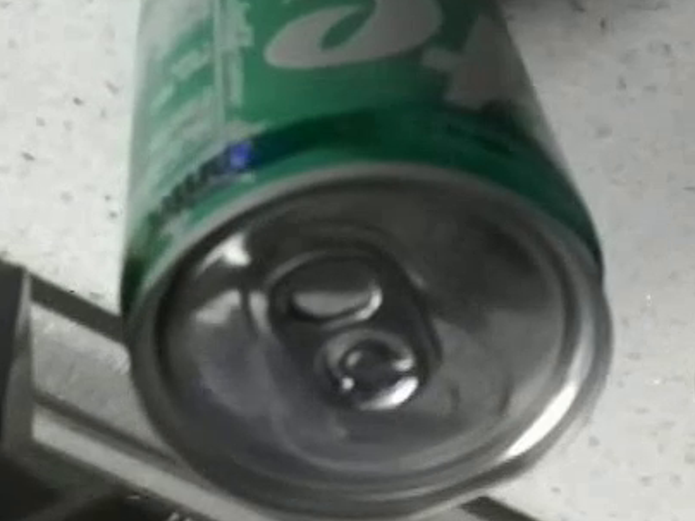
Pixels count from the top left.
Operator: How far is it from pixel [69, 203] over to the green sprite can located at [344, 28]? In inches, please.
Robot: Close to 4.8 in.
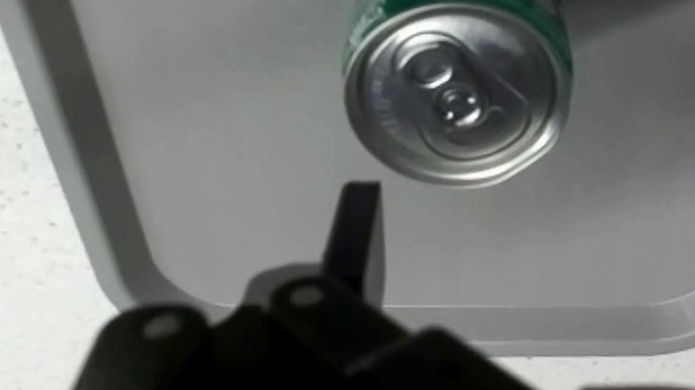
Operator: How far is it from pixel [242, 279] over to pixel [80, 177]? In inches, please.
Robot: Close to 3.7 in.
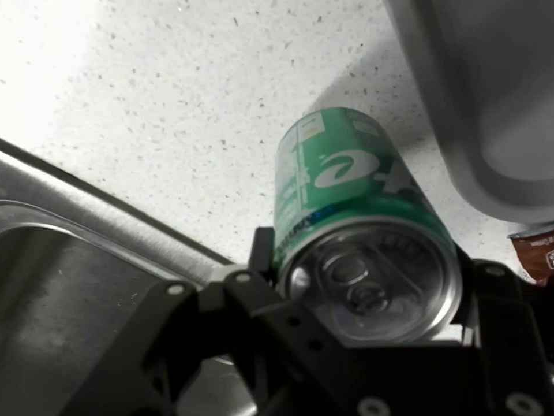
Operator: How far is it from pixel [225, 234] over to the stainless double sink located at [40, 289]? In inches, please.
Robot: Close to 6.6 in.
